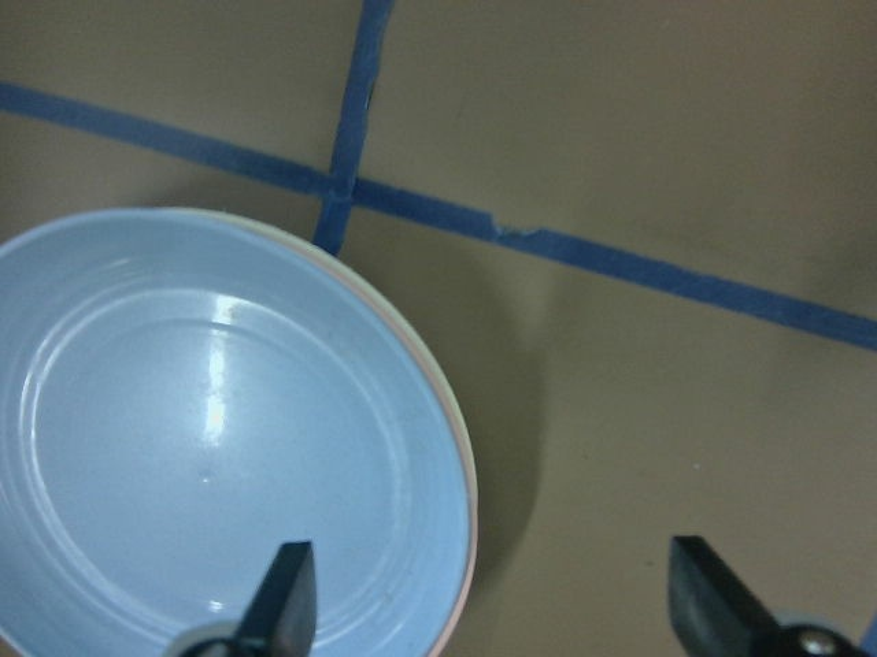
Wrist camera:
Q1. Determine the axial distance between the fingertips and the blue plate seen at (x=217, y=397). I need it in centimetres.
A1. Measured along the approach axis, the fingertips are short of the blue plate seen at (x=217, y=397) by 8.9 centimetres.

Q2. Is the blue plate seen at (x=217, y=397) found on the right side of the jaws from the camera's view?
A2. no

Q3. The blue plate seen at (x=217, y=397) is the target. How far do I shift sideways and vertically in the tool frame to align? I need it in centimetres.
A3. The sideways and vertical offset from the gripper's axis to the blue plate seen at (x=217, y=397) is 9.9 centimetres left and 2.1 centimetres up.

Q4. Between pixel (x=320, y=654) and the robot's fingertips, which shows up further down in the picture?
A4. In the picture, pixel (x=320, y=654) appears further down.

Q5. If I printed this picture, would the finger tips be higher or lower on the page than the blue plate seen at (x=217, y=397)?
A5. The finger tips are lower in the picture.

